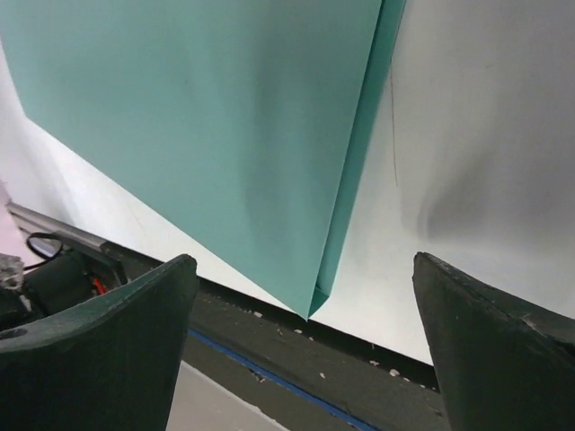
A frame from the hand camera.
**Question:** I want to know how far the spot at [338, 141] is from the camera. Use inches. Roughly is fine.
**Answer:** 6in

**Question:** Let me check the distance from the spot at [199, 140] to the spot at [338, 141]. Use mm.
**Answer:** 92mm

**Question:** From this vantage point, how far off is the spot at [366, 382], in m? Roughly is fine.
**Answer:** 0.22m

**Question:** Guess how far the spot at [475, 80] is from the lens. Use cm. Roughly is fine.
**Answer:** 12cm

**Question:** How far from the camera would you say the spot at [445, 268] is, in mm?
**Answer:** 119mm

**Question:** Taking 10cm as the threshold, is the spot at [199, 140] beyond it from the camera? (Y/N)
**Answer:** Y

